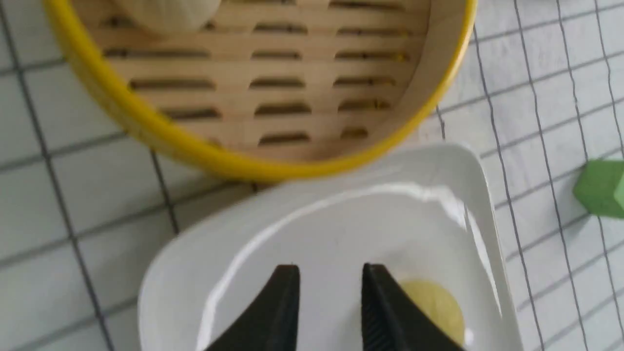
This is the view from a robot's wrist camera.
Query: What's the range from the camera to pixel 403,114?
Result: I'd estimate 246mm.
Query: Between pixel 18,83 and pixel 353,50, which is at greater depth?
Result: Pixel 353,50, I'd say.
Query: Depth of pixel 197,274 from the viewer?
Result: Its depth is about 233mm.
